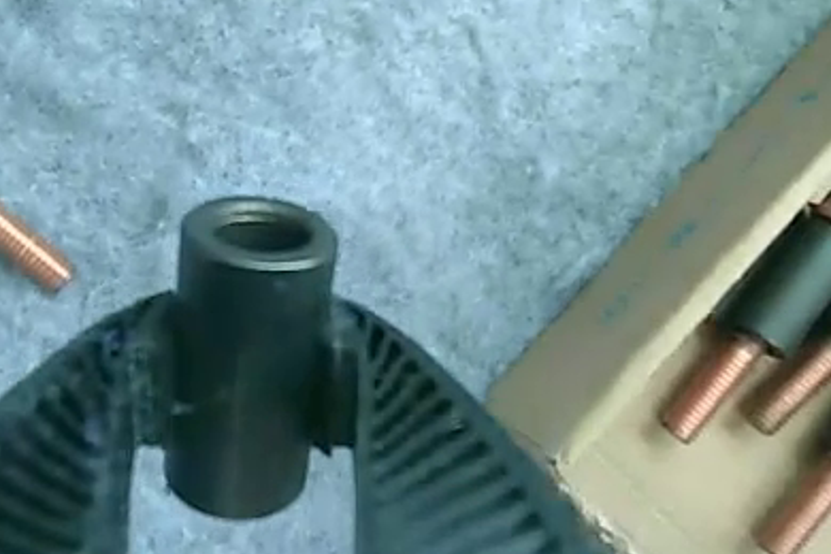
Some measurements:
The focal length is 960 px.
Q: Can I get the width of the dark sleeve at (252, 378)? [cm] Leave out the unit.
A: 1.9
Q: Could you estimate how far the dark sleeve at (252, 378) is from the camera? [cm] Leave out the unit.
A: 11.5
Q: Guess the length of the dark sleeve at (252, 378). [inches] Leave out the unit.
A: 1.6
